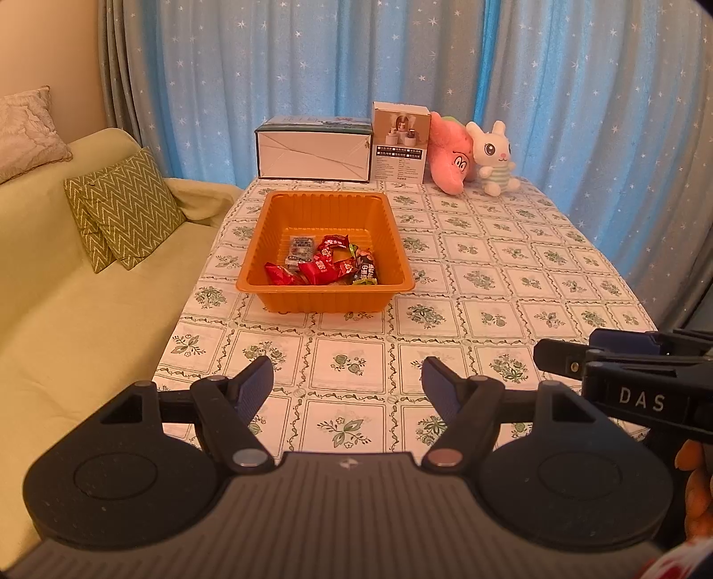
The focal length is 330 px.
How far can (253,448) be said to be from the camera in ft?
0.20

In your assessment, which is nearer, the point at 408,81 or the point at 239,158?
the point at 408,81

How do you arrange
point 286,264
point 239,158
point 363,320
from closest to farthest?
point 363,320
point 286,264
point 239,158

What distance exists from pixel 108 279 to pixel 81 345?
313 millimetres

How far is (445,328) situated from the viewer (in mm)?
429

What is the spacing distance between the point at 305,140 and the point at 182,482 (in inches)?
30.14

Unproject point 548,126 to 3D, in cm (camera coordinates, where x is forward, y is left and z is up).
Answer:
(84.3, -64.9, 49.9)

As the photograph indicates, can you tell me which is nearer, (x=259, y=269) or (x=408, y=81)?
(x=259, y=269)

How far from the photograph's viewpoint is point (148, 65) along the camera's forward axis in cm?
99.3

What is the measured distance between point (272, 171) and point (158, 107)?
891 mm

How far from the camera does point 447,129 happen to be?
2.392 feet

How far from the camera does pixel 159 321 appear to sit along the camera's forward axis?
856 millimetres

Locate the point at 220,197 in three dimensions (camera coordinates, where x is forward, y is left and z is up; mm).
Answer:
(1176, 485, 318)

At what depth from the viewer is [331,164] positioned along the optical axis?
0.75 m

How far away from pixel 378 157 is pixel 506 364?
0.57m

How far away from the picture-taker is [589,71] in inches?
26.27

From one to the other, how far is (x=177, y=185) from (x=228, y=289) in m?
1.00

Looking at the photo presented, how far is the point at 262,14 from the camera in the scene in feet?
2.72

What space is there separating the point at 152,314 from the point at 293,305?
2.267ft

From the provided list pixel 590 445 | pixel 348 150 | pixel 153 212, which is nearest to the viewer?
pixel 590 445

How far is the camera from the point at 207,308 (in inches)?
17.07

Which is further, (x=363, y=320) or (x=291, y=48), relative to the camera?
(x=291, y=48)

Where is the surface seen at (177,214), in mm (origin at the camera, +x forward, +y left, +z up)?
(1219, 699, 277)
